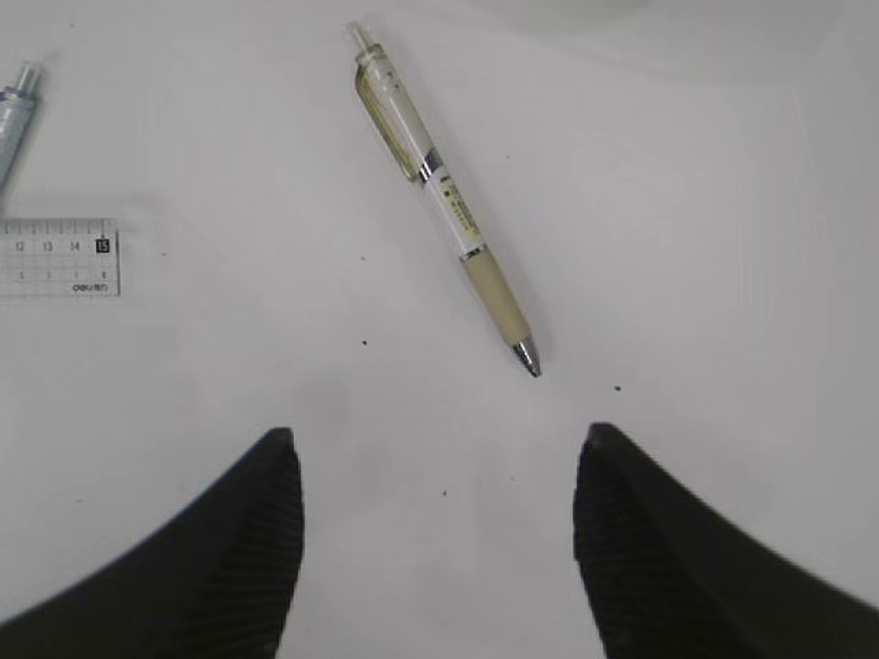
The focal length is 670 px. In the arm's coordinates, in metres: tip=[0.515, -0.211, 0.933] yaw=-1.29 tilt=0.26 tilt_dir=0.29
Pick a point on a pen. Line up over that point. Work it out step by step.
Pen: at (382, 95)
Spot straight below the gripper: (429, 309)
Error right in the image: about -0.018 m
Error up in the image: about 0.080 m
Image right, in the arm's axes = (cos(yaw), sin(yaw)) = (cos(-1.29), sin(-1.29)) = (0.277, -0.961)
Image up, in the arm's axes = (-sin(yaw), cos(yaw)) = (0.961, 0.277)
Move = error right * image right + error up * image up = -0.018 * (0.277, -0.961) + 0.080 * (0.961, 0.277) = (0.072, 0.039) m
Goal = tip + move = (0.515, -0.211) + (0.072, 0.039) = (0.587, -0.172) m
Length of the move = sqrt(0.072^2 + 0.039^2) = 0.082 m
Lined up before the move (within 0.02 m)? 0.082 >= 0.02, so no
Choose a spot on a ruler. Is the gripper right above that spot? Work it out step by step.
Ruler: at (50, 257)
Spot straight below the gripper: (429, 309)
Error right in the image: about -0.143 m
Error up in the image: about 0.020 m
Image right, in the arm's axes = (cos(yaw), sin(yaw)) = (cos(-1.29), sin(-1.29)) = (0.277, -0.961)
Image up, in the arm's axes = (-sin(yaw), cos(yaw)) = (0.961, 0.277)
Move = error right * image right + error up * image up = -0.143 * (0.277, -0.961) + 0.020 * (0.961, 0.277) = (-0.020, 0.143) m
Goal = tip + move = (0.515, -0.211) + (-0.020, 0.143) = (0.495, -0.068) m
Length of the move = sqrt((-0.020)^2 + 0.143^2) = 0.144 m
Lined up (within 0.02 m)? 0.144 >= 0.02, so no
